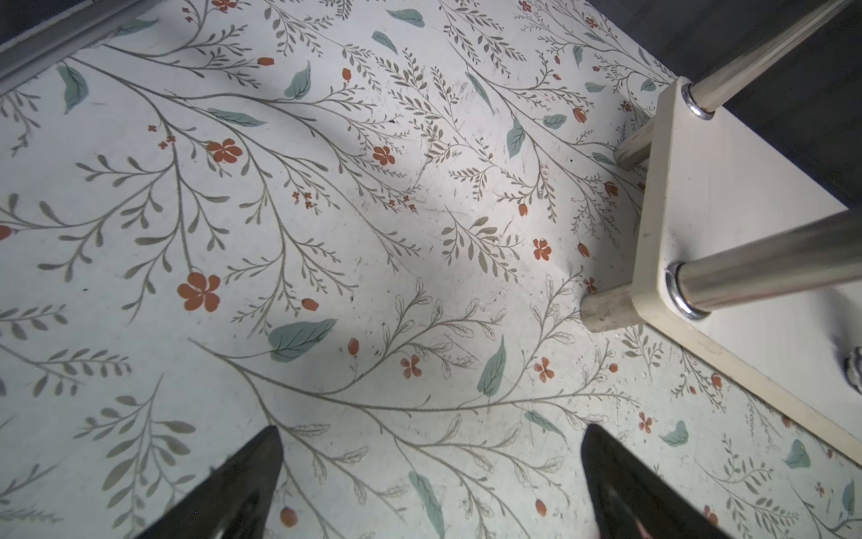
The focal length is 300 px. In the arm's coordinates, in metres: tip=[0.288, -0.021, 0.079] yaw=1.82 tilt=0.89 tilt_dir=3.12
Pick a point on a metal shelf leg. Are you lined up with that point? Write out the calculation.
Metal shelf leg: at (765, 275)
Where the gripper would land if lowered straight down: (387, 426)
Offset right in the image ≈ 0.139 m
Offset up in the image ≈ 0.055 m
Image right, in the arm's axes = (cos(yaw), sin(yaw)) = (cos(1.82), sin(1.82)) = (-0.247, 0.969)
Image up, in the arm's axes = (-sin(yaw), cos(yaw)) = (-0.969, -0.247)
Move = offset right · image right + offset up · image up = 0.139 · (-0.247, 0.969) + 0.055 · (-0.969, -0.247) = (-0.088, 0.121) m
Goal = tip + move = (0.288, -0.021) + (-0.088, 0.121) = (0.200, 0.100) m
Distance to move = √((-0.088)² + 0.121²) = 0.150 m
Lined up (within 0.02 m)? 0.150 ≥ 0.02, so no
